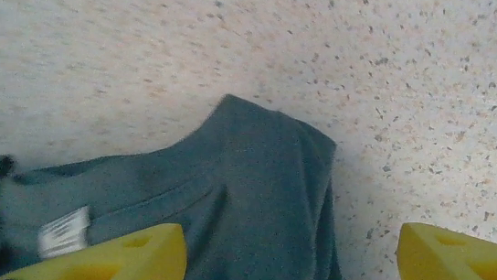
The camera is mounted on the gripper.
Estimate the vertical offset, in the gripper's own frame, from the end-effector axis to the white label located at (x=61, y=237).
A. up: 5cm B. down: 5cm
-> B
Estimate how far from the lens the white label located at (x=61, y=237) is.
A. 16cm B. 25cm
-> A
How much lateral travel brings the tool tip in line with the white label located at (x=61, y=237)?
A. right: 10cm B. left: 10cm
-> B
